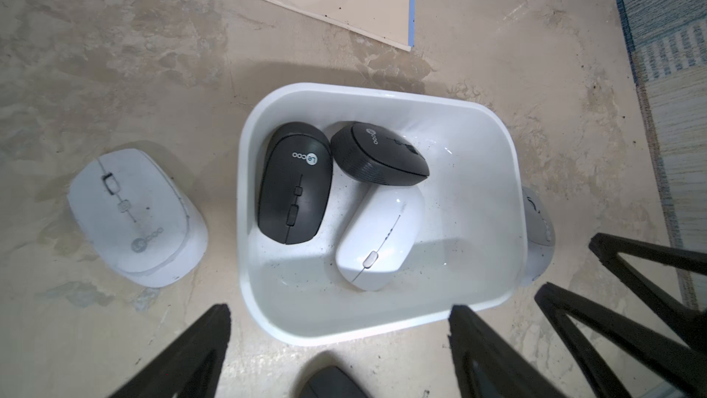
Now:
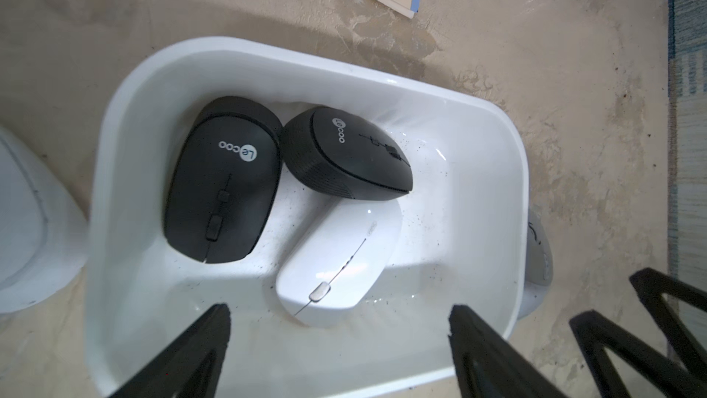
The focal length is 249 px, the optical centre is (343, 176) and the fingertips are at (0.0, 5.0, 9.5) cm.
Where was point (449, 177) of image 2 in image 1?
[456, 167]
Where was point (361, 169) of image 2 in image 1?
[392, 161]
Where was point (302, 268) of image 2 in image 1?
[354, 243]
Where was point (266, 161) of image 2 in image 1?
[322, 164]
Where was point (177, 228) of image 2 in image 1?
[267, 218]
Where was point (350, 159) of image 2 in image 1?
[384, 155]
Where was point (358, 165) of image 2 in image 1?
[389, 158]
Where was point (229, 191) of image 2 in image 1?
[301, 187]
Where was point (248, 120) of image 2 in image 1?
[308, 136]
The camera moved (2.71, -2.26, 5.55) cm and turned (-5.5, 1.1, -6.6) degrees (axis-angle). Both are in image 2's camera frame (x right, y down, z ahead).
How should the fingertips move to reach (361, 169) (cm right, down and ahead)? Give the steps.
Same point in image 1: (392, 161)
Lens distortion: small
With the camera's turn undone = (392, 161) rotated by (5.5, -1.1, 6.6) degrees = (390, 142)
Disparity in x = 390 - 361 = 29 px
Pixels from centre = 390 - 343 = 47 px
Depth = (focal length * move right - pixels from centre * move ahead) / disparity = (249 * 2.71 - 47 * 5.55) / 29 = (674.79 - 260.85) / 29 = 413.94 / 29 = 14.3 cm
Right of the camera = (x - centre x) * depth / focal length = (361 - 343) * 14.3 / 249 = 1.0 cm
Down from the camera = (y - centre y) * depth / focal length = (169 - 176) * 14.3 / 249 = -0.4 cm
From the fingertips = (right, down, depth) - fingertips = (1.0, -0.4, 14.3) - (0.0, 5.0, 9.5) = (1.0, -5.4, 4.8) cm
Is that point where the fingertips would close? no
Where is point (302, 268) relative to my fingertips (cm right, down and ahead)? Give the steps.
Same point in image 1: (354, 243)
Lens distortion: small
With the camera's turn undone = (354, 243) rotated by (5.5, -1.1, 6.6) degrees = (343, 218)
Disparity in y = 218 - 268 = -50 px
Pixels from centre = 218 - 176 = 42 px
Depth = (focal length * move down - pixels from centre * move ahead) / disparity = (249 * (-2.26) - 42 * 5.55) / (-50) = (-562.74 - 233.1) / (-50) = -795.84 / (-50) = 15.9 cm
Right of the camera ~ -2.6 cm
Down from the camera ~ 5.5 cm
From the fingertips = (right, down, depth) - fingertips = (-2.6, 5.5, 15.9) - (0.0, 5.0, 9.5) = (-2.6, 0.5, 6.4) cm
Is that point where the fingertips would close? no
